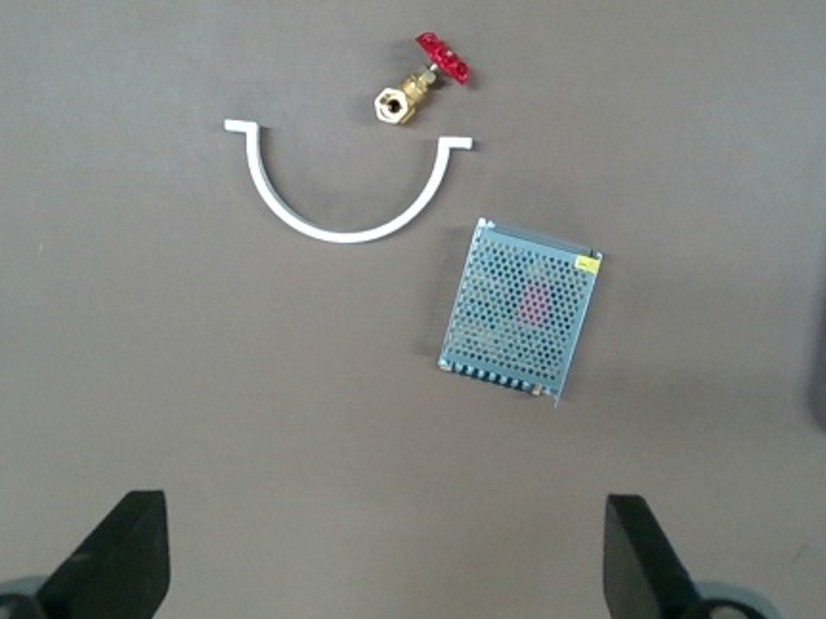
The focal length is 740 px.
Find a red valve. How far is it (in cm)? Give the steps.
Position in the image: (446, 60)
Opposite edges: (420, 34), (465, 78)
Apparent size = sqrt((465 - 420)**2 + (78 - 34)**2) = 63 px
Real size ~ 4.8 cm
Distance = focal length * real size / apparent size = 740 * 4.8 / 63 = 56.4 cm
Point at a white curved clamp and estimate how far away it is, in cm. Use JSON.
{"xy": [450, 142], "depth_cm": 58.8}
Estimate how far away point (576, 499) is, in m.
0.640
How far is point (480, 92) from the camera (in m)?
0.605
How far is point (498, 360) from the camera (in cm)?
59.8
